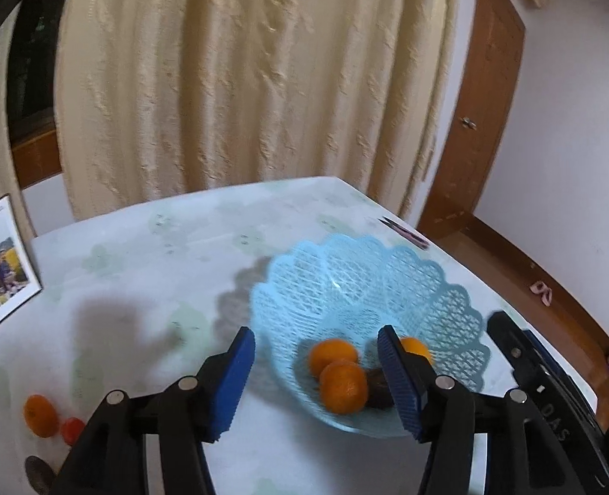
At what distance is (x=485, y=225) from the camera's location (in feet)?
6.681

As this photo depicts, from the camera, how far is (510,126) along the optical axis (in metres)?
1.575

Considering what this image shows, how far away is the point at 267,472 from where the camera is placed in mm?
136

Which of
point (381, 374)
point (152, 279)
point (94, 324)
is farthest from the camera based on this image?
point (152, 279)

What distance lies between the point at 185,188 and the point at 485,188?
2393 millimetres

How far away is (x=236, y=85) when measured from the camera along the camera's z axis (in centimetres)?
56.1

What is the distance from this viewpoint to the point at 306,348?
0.228 metres

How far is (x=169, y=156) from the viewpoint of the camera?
590 mm

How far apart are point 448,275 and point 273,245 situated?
25.8cm

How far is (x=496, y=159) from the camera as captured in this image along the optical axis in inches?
70.32

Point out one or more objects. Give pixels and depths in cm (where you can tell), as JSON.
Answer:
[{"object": "worktop", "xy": [156, 255], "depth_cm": 30.9}, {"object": "small red fruit", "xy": [73, 430]}, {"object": "pale blue lattice basket", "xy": [439, 289], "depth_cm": 25.8}, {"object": "dark brown fruit", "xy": [378, 394], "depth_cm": 17.0}]

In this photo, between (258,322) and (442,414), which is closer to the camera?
(442,414)

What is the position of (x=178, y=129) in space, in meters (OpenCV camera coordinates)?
(-0.317, -0.300, 0.561)

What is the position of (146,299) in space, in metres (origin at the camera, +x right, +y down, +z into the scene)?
(-0.176, 0.055, 0.251)

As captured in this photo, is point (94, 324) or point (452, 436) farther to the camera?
point (94, 324)

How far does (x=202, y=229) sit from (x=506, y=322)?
37.3cm

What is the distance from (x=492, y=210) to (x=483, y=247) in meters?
0.363

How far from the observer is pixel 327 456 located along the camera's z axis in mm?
151
